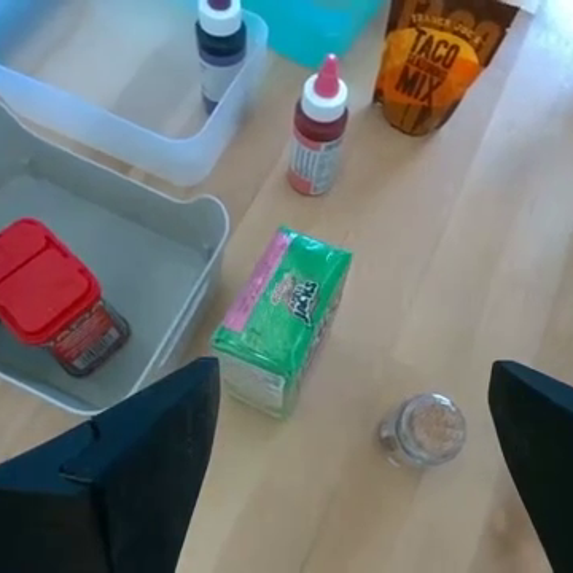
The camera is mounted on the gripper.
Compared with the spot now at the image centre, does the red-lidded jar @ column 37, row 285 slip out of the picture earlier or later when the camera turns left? later
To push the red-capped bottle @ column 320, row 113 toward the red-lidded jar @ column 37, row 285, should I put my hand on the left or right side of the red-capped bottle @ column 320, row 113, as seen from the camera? right
